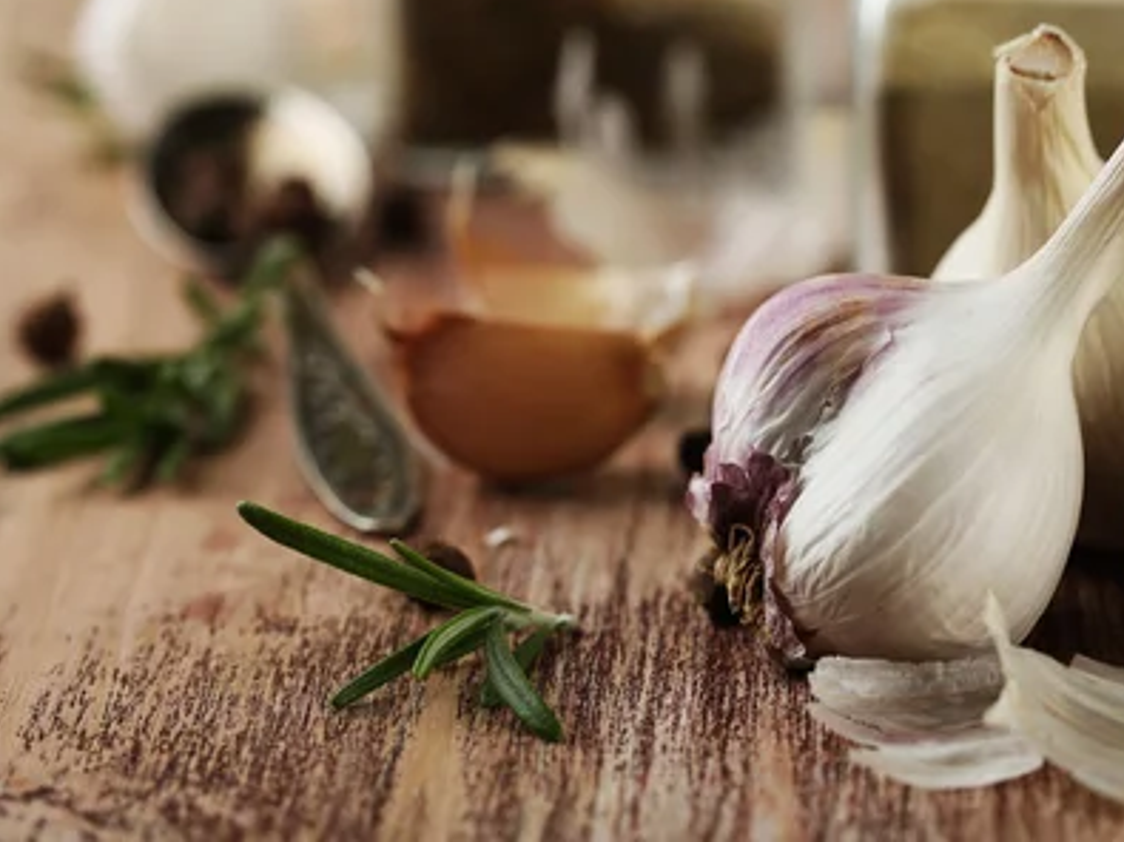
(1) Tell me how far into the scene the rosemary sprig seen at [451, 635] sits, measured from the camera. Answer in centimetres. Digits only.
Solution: 45.5
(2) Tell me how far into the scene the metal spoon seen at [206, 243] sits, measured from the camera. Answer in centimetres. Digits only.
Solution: 61.9
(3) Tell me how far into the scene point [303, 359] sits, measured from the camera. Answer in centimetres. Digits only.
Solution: 55.7
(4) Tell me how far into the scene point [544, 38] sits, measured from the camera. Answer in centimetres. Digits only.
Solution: 65.0
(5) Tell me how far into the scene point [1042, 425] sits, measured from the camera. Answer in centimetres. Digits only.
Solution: 43.7
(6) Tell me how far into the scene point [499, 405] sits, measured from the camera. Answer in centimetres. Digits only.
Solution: 51.1
